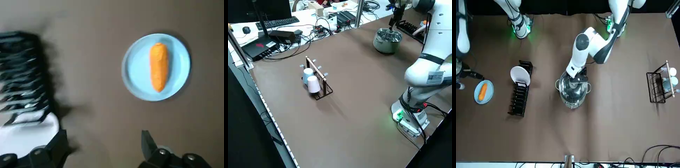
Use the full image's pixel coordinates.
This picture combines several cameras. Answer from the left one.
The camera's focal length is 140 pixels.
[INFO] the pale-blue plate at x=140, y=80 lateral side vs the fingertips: right
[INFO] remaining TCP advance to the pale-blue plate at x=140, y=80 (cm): 24.5
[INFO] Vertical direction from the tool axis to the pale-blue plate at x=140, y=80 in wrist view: up
